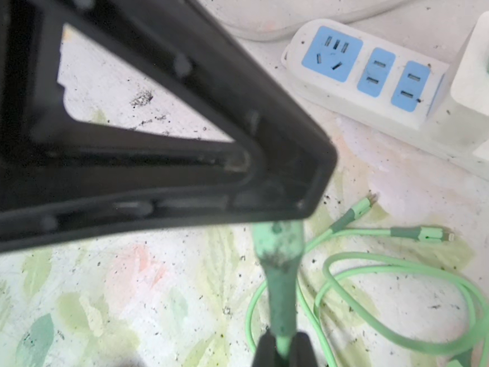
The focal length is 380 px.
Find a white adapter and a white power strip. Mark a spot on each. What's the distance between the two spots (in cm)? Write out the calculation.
White adapter: pixel (464, 115), depth: about 19.0 cm
White power strip: pixel (356, 73), depth: about 25.5 cm
Gap across the image: about 5.2 cm
Depth gap = 25.5 - 19.0 = 6.5 cm
Straight-line distance = sqrt(gap across the image^2 + depth gap^2) = sqrt(5.2^2 + 6.5^2) = 8.3 cm
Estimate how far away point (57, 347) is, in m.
0.25
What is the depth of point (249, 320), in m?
0.24
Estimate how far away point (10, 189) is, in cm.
6.4
